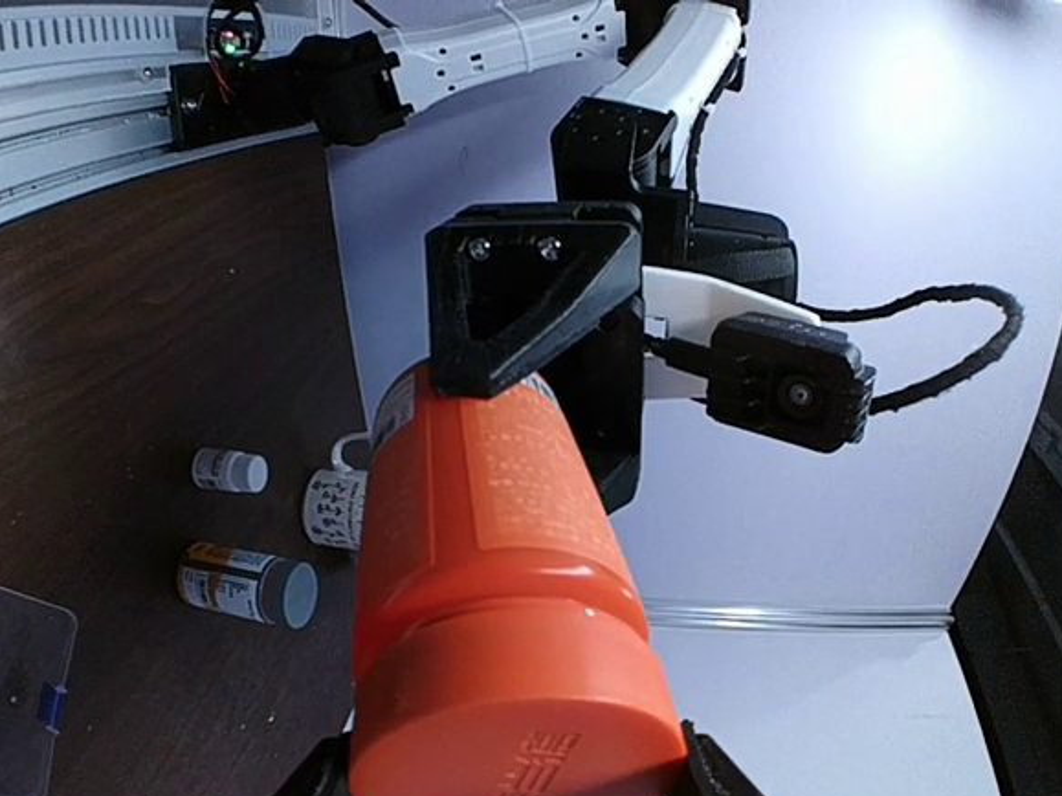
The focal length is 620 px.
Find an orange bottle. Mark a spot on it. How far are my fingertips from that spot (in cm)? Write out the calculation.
Where the fingertips would meet: at (516, 768), depth: about 9.2 cm
Orange bottle: at (519, 725), depth: about 7.3 cm
Ahead = object depth - fingertip depth = 7.3 - 9.2 = -1.9 cm
Right of the fingertips: about 0.0 cm
Down from the fingertips: about -1.8 cm
Total distance = sqrt(ahead^2 + right^2 + down^2) = sqrt((-1.9)^2 + 0.0^2 + (-1.8)^2) = 2.6 cm
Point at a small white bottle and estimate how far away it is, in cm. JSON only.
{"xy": [217, 468], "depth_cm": 45.4}
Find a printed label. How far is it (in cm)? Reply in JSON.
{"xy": [397, 411], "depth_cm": 14.5}
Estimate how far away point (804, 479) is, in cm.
78.7
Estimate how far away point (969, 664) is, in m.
2.35
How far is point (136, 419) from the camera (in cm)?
39.4
